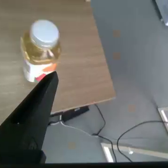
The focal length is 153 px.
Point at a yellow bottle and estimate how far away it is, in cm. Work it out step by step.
Position in the image: (40, 51)
Opposite edges: (22, 51), (60, 49)
Size in pixels = √((60 − 22)² + (51 − 49)²) = 38 px
True size ≈ 6.1 cm
Depth = focal length × true size ÷ size in pixels = 153 × 6.1 ÷ 38 = 24.6 cm
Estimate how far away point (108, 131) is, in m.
1.223
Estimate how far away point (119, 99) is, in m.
1.356
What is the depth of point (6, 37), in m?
0.362
